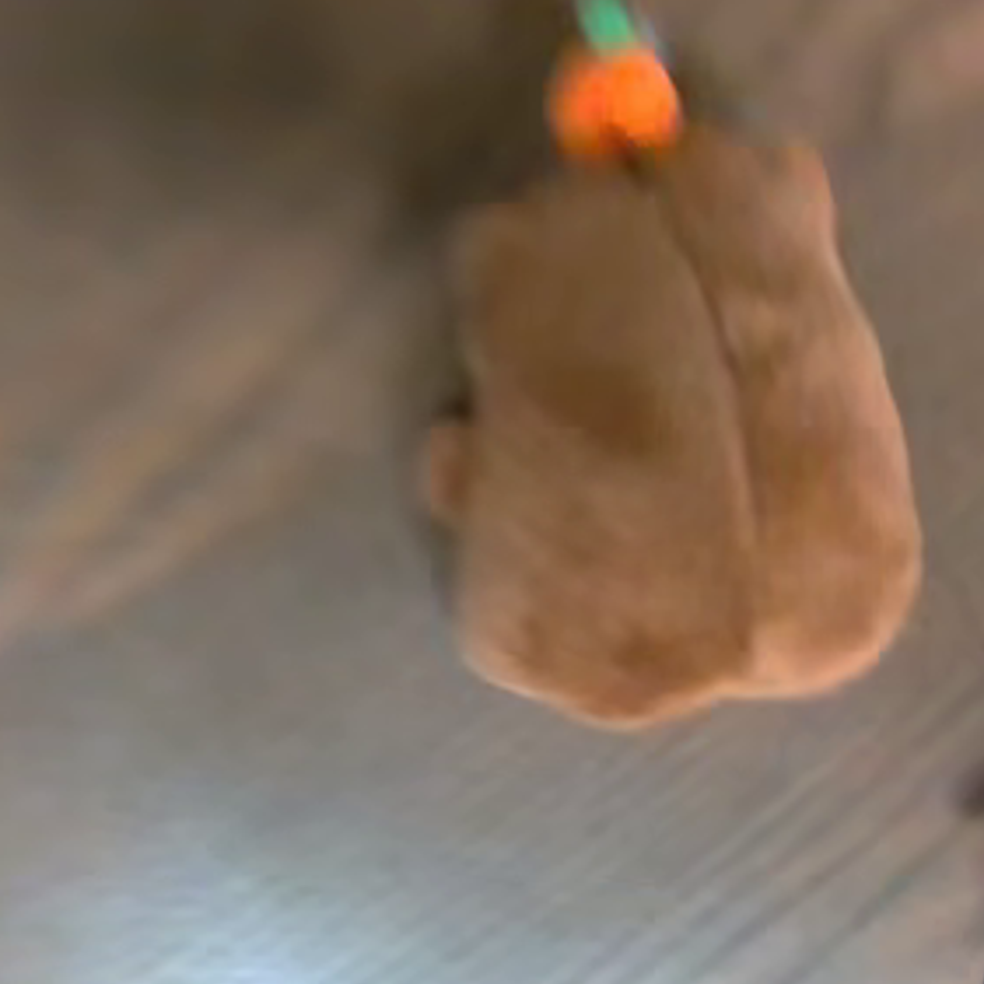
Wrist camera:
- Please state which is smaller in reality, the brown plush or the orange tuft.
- the orange tuft
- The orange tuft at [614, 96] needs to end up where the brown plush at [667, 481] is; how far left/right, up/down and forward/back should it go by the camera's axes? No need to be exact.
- right 0.00 m; down 0.07 m; back 0.03 m
